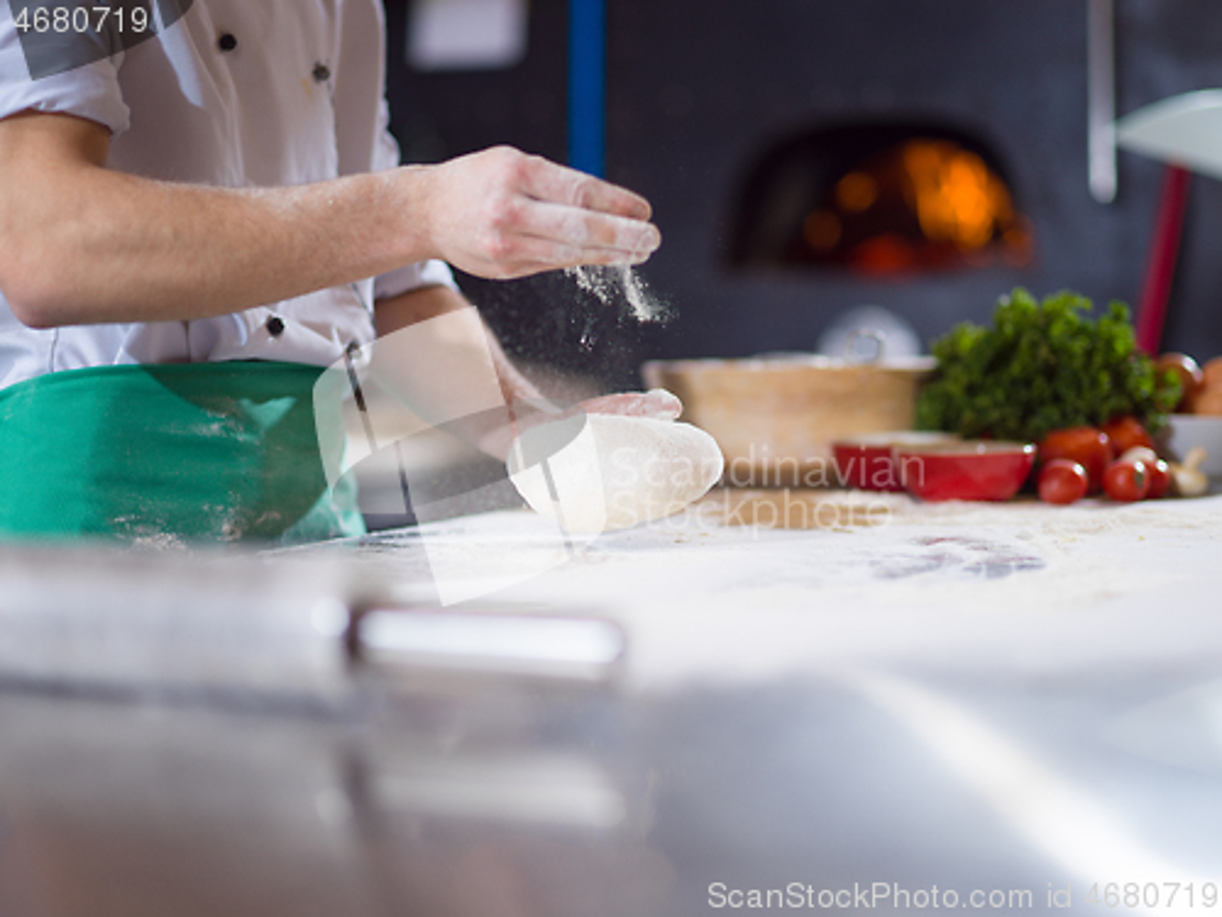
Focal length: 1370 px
Q1. how far apart the pizza dough at x=612, y=470 and the wooden bowl at x=790, y=409
Answer in millimetres. Roughly is fine. Just the number.
A1. 410

Q2. how far apart the spot at pixel x=145, y=253 and the red bowl at x=964, y=468
Answer in millimetres. Roughly is fine. Just the number.
A2. 673

Q3. how far apart the fresh herbs at x=1042, y=372 and the cherry tomato at x=1079, y=451
Answer in millimetres. Roughly is fine. Just the number.
A3. 118

Q4. how far apart the spot at pixel x=133, y=534 and the spot at pixel x=949, y=720
Answer in millimetres. Roughly is fine. Just the number.
A4. 613

Q5. Which one is deeper in the image, the pizza dough or the cherry tomato at x=1079, y=451?
A5. cherry tomato

Q6. The wooden bowl at x=790, y=409 is how far from the camera? Answer in millimetres. Roughly is fine. Just the number.
A6. 1353

